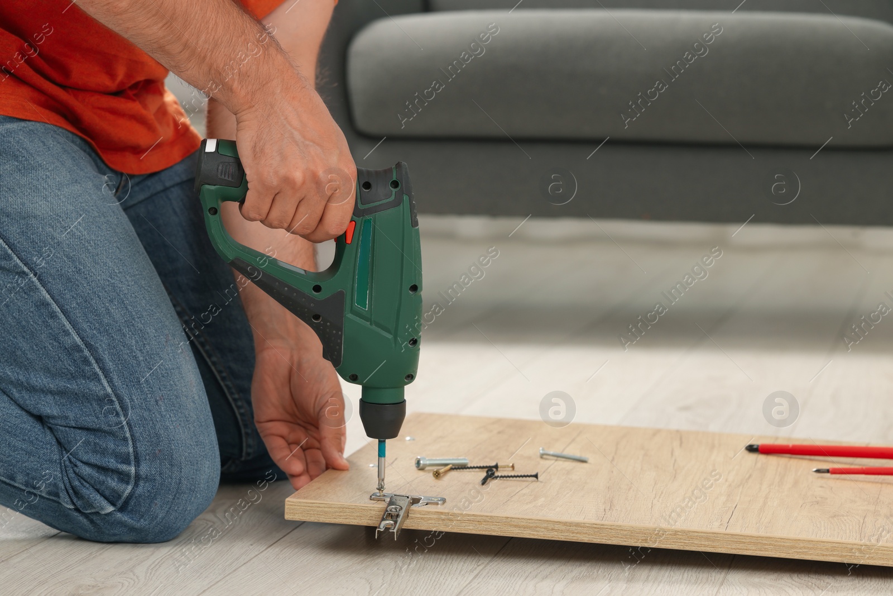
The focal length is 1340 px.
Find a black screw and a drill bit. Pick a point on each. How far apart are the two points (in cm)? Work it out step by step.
Black screw: pixel (482, 466), depth ≈ 118.5 cm
Drill bit: pixel (382, 466), depth ≈ 110.9 cm
Offset in the image plane ≈ 8.6 cm
Depth offset = 118.5 - 110.9 = 7.6 cm
Distance = sqrt(offset in the image plane^2 + depth offset^2) = sqrt(8.6^2 + 7.6^2) = 11.5 cm
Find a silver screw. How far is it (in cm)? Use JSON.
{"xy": [438, 462], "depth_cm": 118.6}
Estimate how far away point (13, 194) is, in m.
1.098
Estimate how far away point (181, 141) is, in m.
1.309
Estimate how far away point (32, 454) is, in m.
1.085
